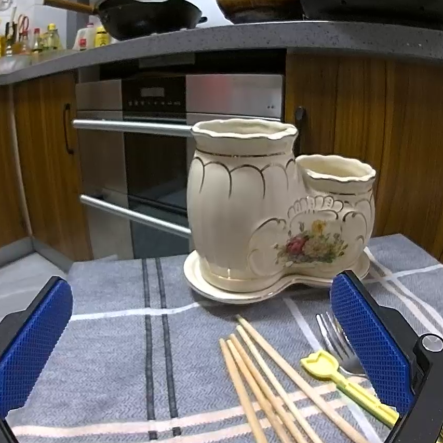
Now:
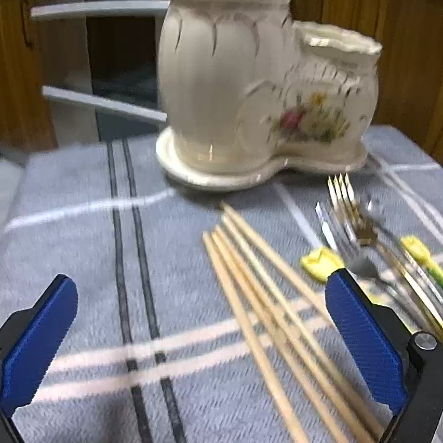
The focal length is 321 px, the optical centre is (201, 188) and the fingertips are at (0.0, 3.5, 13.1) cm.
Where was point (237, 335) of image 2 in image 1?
[241, 418]
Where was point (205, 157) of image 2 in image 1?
[224, 278]
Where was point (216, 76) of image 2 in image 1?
[231, 214]
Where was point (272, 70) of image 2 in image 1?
[277, 208]
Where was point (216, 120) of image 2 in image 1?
[232, 250]
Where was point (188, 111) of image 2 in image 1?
[210, 241]
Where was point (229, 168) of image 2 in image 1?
[243, 288]
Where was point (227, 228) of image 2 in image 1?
[241, 336]
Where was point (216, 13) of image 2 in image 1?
[232, 162]
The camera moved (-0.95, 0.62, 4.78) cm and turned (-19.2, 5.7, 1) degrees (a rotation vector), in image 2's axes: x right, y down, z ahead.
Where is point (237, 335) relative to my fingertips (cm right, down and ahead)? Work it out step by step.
In image 1: (241, 418)
Lens distortion: too large to triangulate
Estimated depth ≈ 15.1 cm
Right of the camera ≈ 1.8 cm
Down from the camera ≈ 7.5 cm
From the fingertips = (right, down, depth) - fingertips = (1.8, 7.5, 15.1) - (0.0, 3.5, 13.1) = (1.8, 4.0, 2.0) cm
Would closing now pinch that exact spot? no
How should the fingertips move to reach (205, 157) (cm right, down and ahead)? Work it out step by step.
In image 1: (224, 278)
Lens distortion: too large to triangulate
Estimated depth ≈ 22.0 cm
Right of the camera = (x - centre x) * depth / focal length = (205 - 201) * 22.0 / 321 = 0.3 cm
Down from the camera = (y - centre y) * depth / focal length = (157 - 188) * 22.0 / 321 = -2.1 cm
From the fingertips = (right, down, depth) - fingertips = (0.3, -2.1, 22.0) - (0.0, 3.5, 13.1) = (0.3, -5.6, 8.9) cm
Would closing now pinch that exact spot? no
